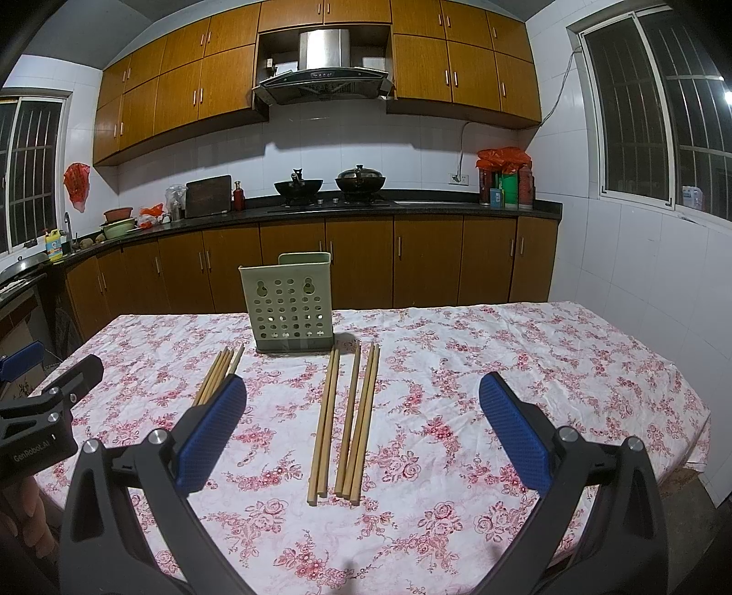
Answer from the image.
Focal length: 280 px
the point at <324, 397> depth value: 1.1 feet
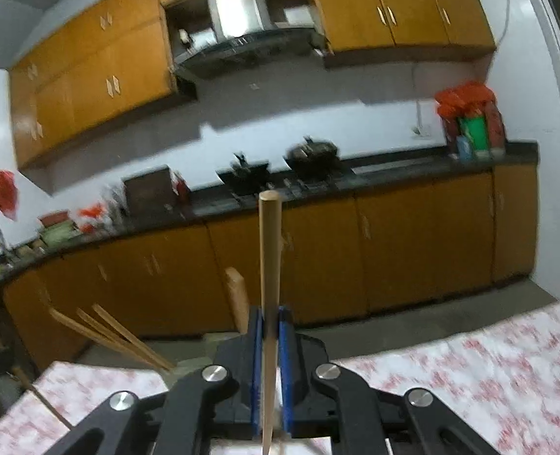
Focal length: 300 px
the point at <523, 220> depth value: 4.4 feet
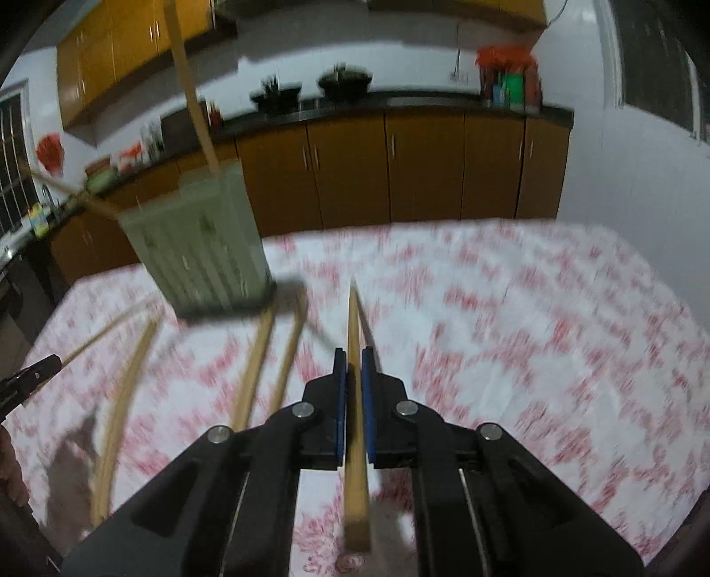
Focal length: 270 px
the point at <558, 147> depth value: 3.7 feet
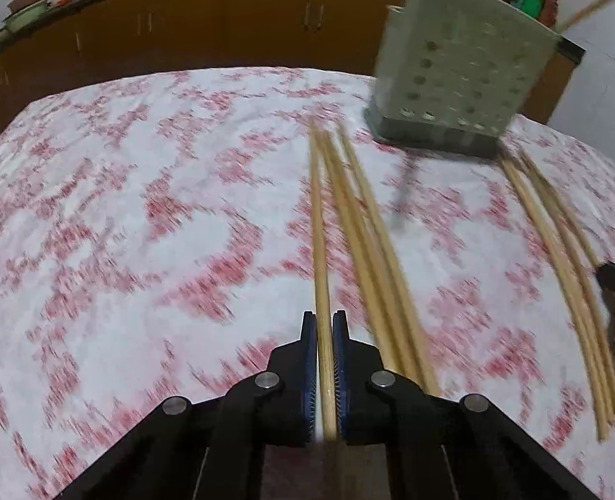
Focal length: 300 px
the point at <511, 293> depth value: 0.5 feet
